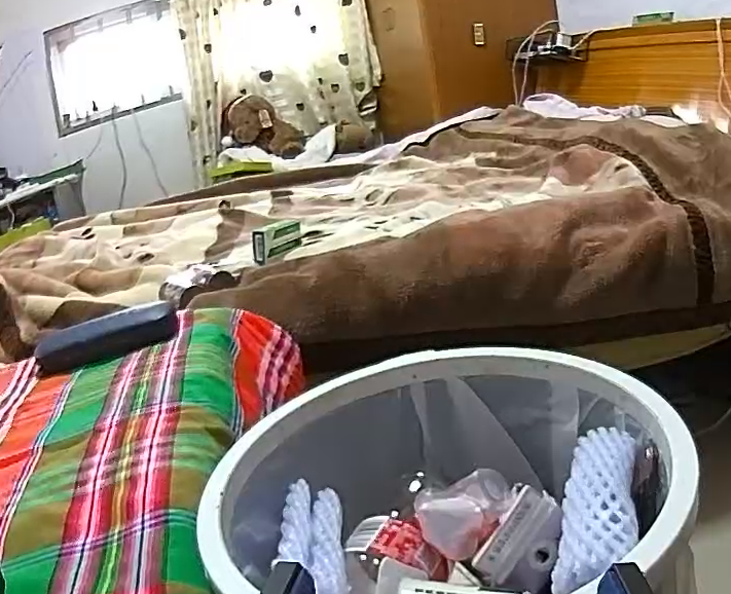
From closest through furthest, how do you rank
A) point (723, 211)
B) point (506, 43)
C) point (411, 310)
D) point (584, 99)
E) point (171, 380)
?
point (171, 380)
point (411, 310)
point (723, 211)
point (584, 99)
point (506, 43)

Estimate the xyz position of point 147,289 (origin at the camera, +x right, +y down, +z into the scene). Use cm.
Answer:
(-35.7, -2.3, 100.4)

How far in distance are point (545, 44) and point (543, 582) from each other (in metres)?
2.09

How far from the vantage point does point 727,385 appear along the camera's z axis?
947 mm

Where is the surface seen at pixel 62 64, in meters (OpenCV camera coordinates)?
(-1.403, -1.125, 2.565)

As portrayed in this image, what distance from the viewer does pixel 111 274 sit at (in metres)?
1.10

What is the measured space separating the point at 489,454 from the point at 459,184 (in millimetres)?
1071

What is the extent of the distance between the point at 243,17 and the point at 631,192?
7.432 ft

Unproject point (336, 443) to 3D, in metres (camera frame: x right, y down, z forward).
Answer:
(-0.018, 0.087, 0.374)

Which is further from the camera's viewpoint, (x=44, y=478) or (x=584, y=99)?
(x=584, y=99)

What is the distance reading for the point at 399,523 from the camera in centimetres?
31.1

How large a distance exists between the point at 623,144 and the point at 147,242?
1.01 metres

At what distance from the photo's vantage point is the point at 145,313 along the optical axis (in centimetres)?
56.7

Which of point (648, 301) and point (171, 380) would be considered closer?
point (171, 380)

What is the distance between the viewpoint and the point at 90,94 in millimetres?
2644

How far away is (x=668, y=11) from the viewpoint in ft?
5.19

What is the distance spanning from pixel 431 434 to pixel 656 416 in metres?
0.15

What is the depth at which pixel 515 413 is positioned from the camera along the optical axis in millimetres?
381

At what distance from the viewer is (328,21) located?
8.965 ft

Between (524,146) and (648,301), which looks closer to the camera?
(648,301)

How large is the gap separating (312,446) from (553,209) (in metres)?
0.66

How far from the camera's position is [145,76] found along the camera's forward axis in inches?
105.99

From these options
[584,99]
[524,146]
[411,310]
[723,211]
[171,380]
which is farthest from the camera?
[584,99]
